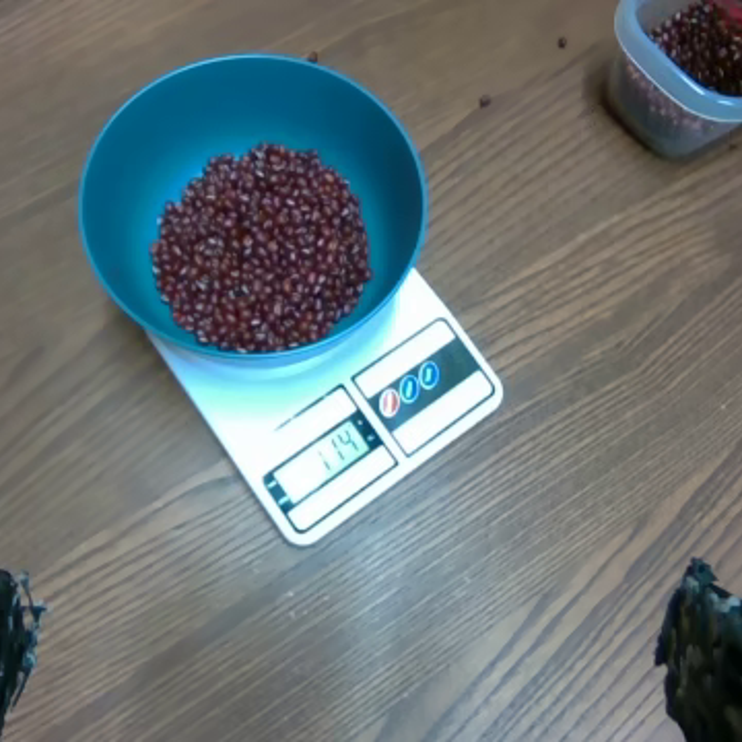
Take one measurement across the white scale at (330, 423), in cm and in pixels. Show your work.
Physical size ≈ 15.0 cm
Edge pixels: (225, 446), (440, 303)
Size in pixels = sqrt((440 - 225)^2 + (446 - 303)^2) = 258 px
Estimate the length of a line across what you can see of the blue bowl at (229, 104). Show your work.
Physical size ≈ 16.7 cm
Edge pixels: (79, 207), (425, 207)
Size in pixels = 425 - 79 = 346 px
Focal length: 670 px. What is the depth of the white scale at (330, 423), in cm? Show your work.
Depth = focal length * physical size / size in pixels = 670 * 15.0 / 258 = 39.0 cm
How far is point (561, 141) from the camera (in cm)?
46.8
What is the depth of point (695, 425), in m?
0.410
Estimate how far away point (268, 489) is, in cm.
36.3
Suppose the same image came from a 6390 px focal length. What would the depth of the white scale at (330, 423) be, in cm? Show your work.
Depth = focal length * physical size / size in pixels = 6390 * 15.0 / 258 = 371.5 cm
